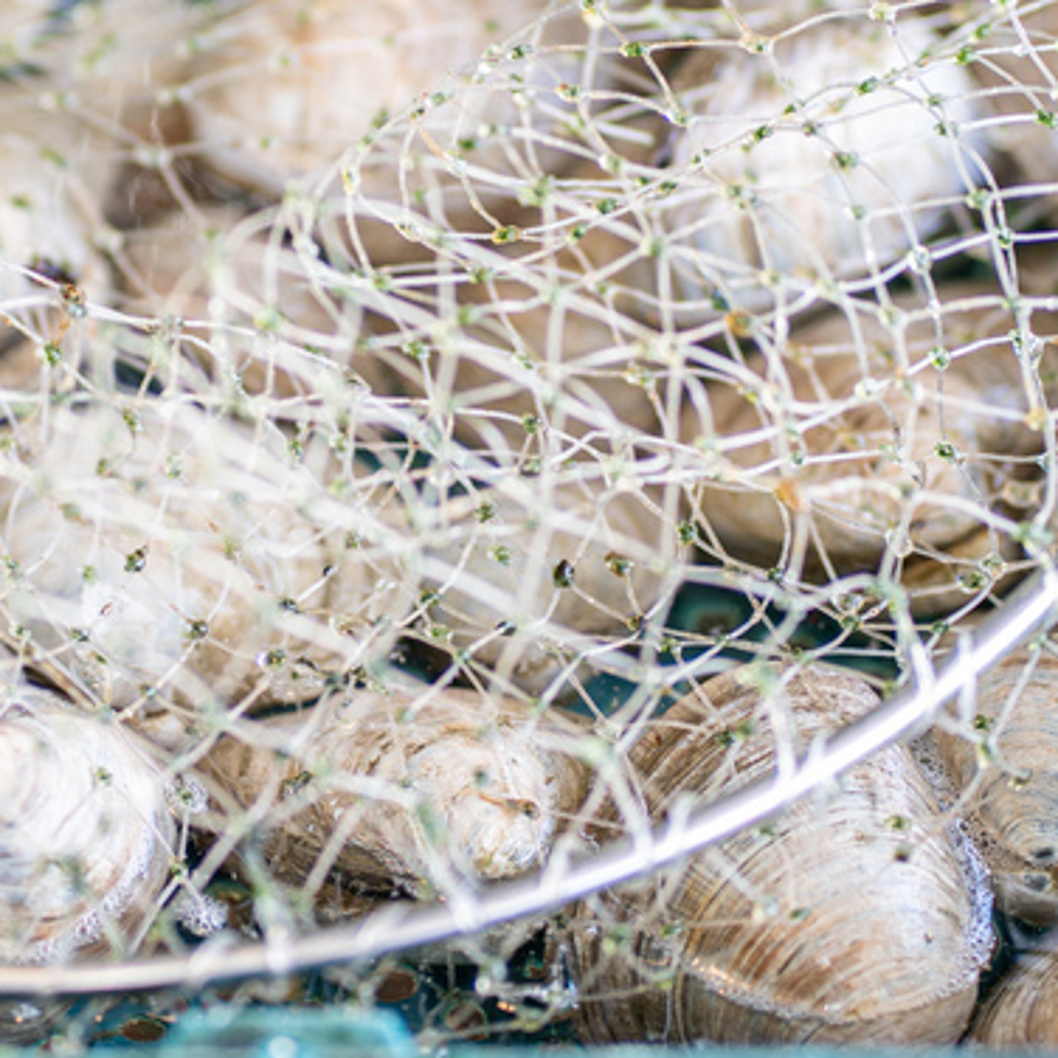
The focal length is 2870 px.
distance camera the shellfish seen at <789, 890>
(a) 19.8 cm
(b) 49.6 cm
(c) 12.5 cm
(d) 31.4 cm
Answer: (b)
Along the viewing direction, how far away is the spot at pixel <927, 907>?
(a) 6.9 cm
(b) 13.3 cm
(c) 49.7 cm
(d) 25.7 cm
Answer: (c)
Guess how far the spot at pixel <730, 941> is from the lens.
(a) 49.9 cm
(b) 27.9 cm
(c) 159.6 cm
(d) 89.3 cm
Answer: (a)
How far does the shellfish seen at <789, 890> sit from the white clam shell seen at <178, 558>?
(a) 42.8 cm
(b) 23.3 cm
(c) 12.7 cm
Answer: (c)
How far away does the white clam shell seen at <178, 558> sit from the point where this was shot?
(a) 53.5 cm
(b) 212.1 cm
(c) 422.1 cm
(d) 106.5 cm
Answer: (a)
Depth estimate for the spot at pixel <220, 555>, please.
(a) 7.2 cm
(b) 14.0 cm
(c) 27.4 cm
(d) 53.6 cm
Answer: (d)
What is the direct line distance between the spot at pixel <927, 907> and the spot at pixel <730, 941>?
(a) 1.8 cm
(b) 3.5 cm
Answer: (b)
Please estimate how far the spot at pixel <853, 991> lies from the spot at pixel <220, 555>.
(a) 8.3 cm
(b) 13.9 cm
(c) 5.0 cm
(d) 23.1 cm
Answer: (b)
